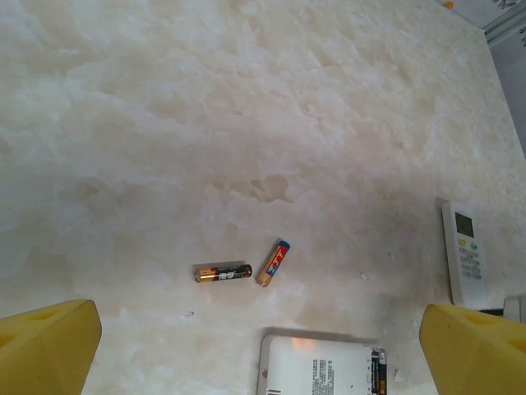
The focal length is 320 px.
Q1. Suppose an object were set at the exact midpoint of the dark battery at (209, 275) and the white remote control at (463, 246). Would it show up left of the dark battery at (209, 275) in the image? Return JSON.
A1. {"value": "no"}

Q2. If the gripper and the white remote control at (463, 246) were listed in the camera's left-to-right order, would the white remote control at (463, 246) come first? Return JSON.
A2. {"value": "no"}

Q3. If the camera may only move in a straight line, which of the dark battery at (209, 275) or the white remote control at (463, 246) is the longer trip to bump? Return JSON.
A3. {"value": "the white remote control"}

